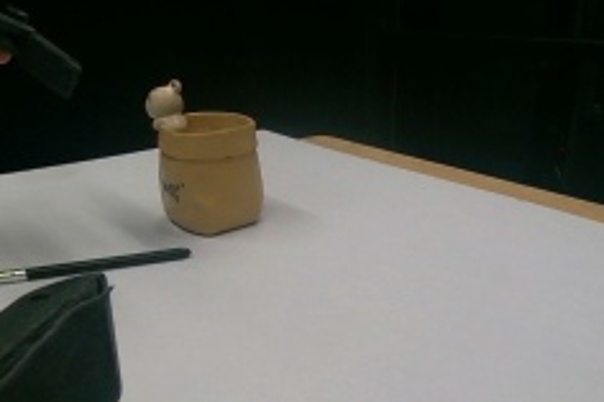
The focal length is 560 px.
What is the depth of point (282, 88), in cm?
131.6
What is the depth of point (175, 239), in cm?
40.6
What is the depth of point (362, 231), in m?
0.416
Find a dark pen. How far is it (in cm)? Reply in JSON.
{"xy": [11, 275], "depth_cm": 34.5}
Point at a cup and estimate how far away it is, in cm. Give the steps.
Position in the image: (211, 170)
Edges: (159, 174), (259, 174)
Apparent size = 259 - 159 = 100 px
Actual size ≈ 7.3 cm
Depth = focal length * actual size / apparent size = 560 * 7.3 / 100 = 40.9 cm
